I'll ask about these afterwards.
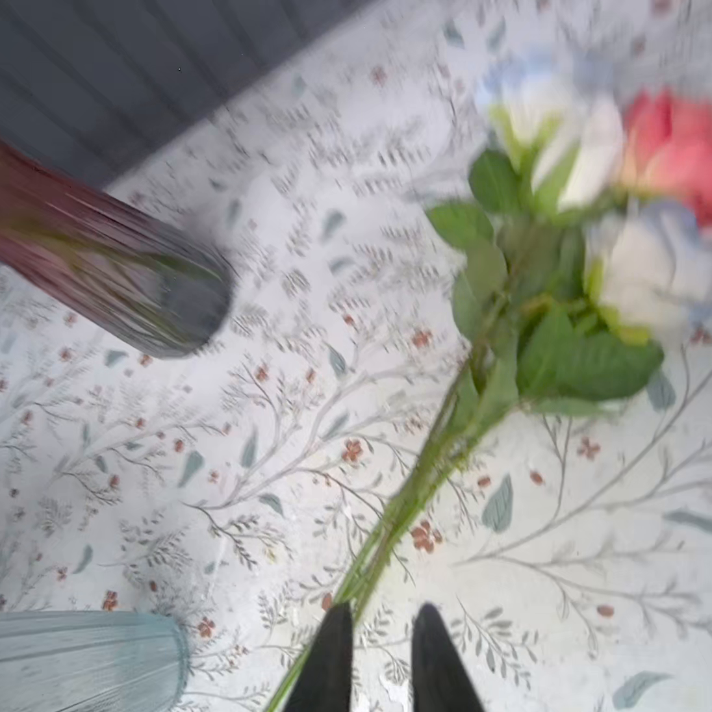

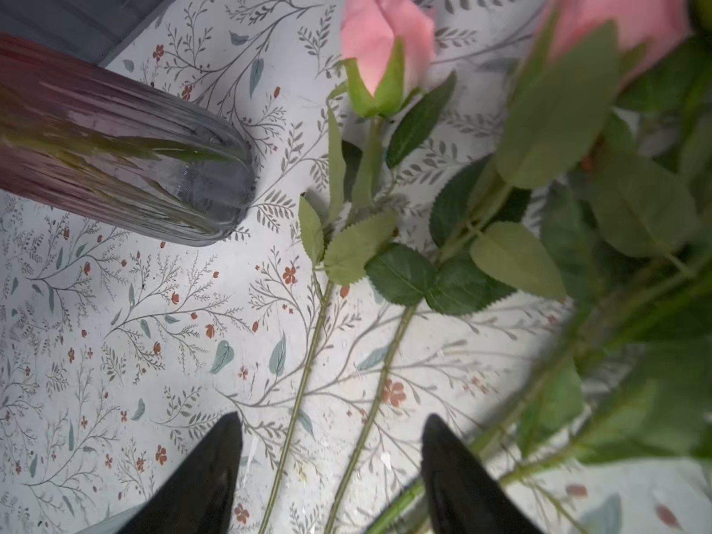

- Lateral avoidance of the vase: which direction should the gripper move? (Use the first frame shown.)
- right
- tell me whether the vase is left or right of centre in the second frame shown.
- left
